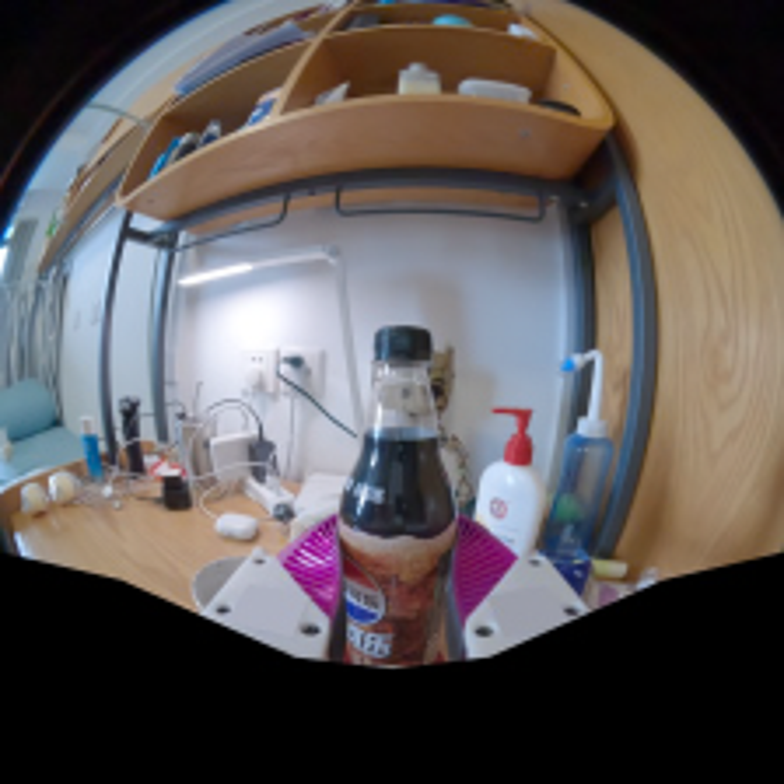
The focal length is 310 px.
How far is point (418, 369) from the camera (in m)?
0.110
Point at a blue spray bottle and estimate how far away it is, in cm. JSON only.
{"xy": [568, 533], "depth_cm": 32.4}
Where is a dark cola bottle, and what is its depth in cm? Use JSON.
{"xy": [397, 519], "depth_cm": 9.8}
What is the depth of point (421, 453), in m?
0.106
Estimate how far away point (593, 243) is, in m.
0.391
